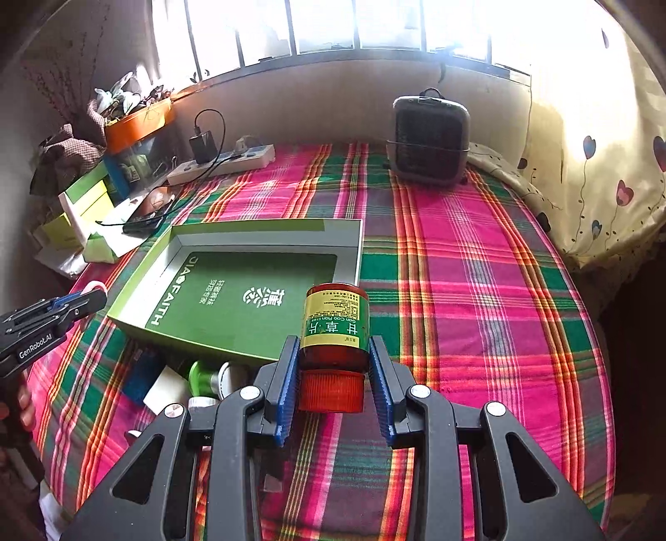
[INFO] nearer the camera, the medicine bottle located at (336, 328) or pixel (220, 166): medicine bottle located at (336, 328)
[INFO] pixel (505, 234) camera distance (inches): 10.4
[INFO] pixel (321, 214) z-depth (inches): 12.4
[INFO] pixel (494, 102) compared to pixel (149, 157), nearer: pixel (494, 102)
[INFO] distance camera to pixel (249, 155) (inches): 17.4
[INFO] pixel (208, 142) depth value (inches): 17.7
